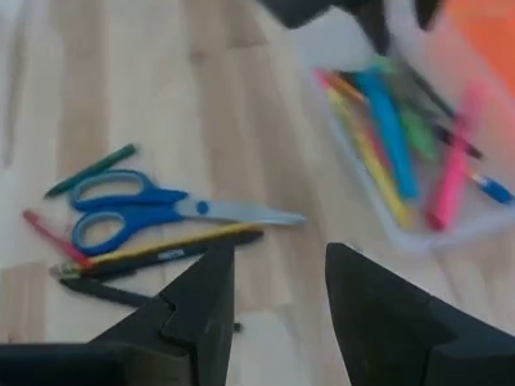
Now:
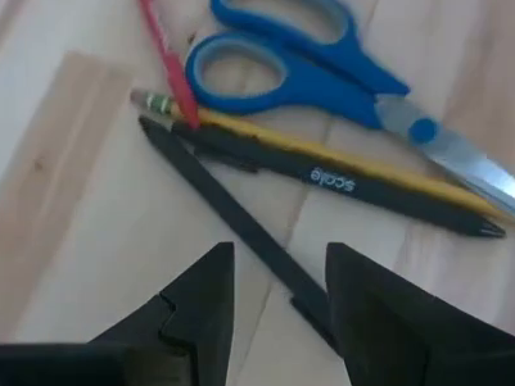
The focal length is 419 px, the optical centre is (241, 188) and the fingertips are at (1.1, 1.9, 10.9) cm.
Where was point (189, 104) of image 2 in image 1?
[82, 259]
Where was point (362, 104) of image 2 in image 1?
[169, 212]
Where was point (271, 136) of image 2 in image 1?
[132, 251]
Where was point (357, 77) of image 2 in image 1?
[160, 201]
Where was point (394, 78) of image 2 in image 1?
[178, 192]
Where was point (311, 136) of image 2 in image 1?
[153, 240]
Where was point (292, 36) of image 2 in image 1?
[119, 199]
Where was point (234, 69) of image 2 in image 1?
[98, 230]
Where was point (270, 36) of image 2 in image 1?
[109, 205]
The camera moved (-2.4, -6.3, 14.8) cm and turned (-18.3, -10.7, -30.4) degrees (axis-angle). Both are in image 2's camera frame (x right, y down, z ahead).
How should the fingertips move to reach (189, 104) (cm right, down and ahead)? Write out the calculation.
Match in image 1: (82, 259)
Lens distortion: small
With the camera's turn undone = (82, 259) rotated by (18.3, 10.7, 30.4) degrees = (182, 61)
Parallax in y = 61 - 104 = -43 px
Pixels from centre = 61 - 188 = -127 px
Depth = (focal length * move down - pixels from centre * move ahead) / parallax = (419 * (-6.3) - (-127) * 14.8) / (-43) = (-2639.7 - (-1879.6)) / (-43) = -760.1 / (-43) = 17.7 cm
Right of the camera = (x - centre x) * depth / focal length = (189 - 241) * 17.7 / 419 = -2.2 cm
Down from the camera = (y - centre y) * depth / focal length = (104 - 188) * 17.7 / 419 = -3.5 cm
From the fingertips = (right, down, depth) - fingertips = (-2.2, -3.5, 17.7) - (1.1, 1.9, 10.9) = (-3.3, -5.4, 6.8) cm
Would closing now pinch that exact spot? no
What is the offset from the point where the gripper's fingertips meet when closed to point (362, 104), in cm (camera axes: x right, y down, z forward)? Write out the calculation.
Match in image 1: (169, 212)
Lens distortion: small
With the camera's turn undone = (169, 212) rotated by (18.3, 10.7, 30.4) degrees = (277, 61)
Parallax in x = 277 - 362 = -85 px
Pixels from centre = 277 - 241 = 36 px
Depth = (focal length * move right - pixels from centre * move ahead) / parallax = (419 * (-2.4) - 36 * 14.8) / (-85) = (-1005.6 - 532.8) / (-85) = -1538.4 / (-85) = 18.1 cm
Right of the camera = (x - centre x) * depth / focal length = (362 - 241) * 18.1 / 419 = 5.2 cm
Down from the camera = (y - centre y) * depth / focal length = (104 - 188) * 18.1 / 419 = -3.6 cm
From the fingertips = (right, down, depth) - fingertips = (5.2, -3.6, 18.1) - (1.1, 1.9, 10.9) = (4.1, -5.5, 7.2) cm
Would closing now pinch that exact spot? no
